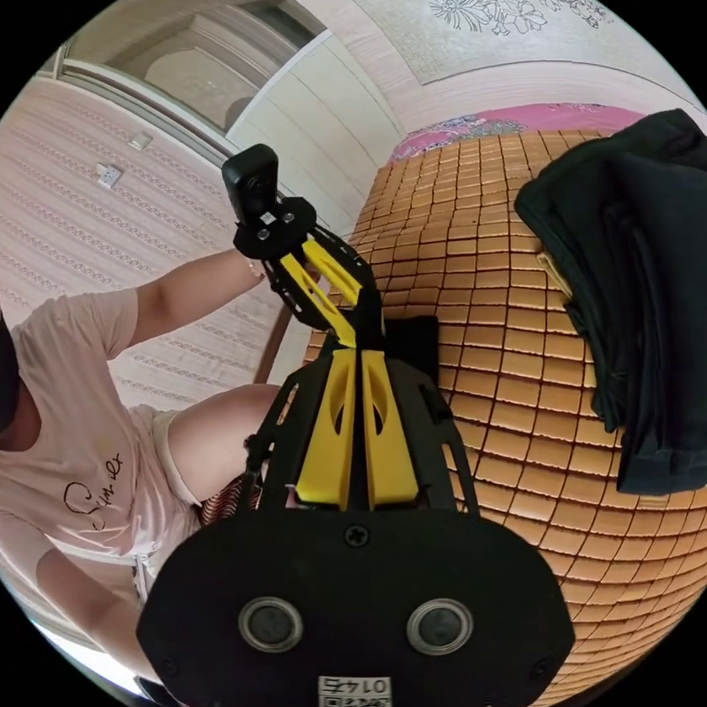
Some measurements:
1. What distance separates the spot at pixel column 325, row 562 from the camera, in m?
I'd say 0.039 m.
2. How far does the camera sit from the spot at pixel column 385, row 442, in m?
That's 0.073 m.
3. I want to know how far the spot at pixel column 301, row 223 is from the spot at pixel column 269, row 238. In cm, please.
Straight line: 3.1 cm.
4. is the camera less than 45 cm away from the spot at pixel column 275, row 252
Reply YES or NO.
YES
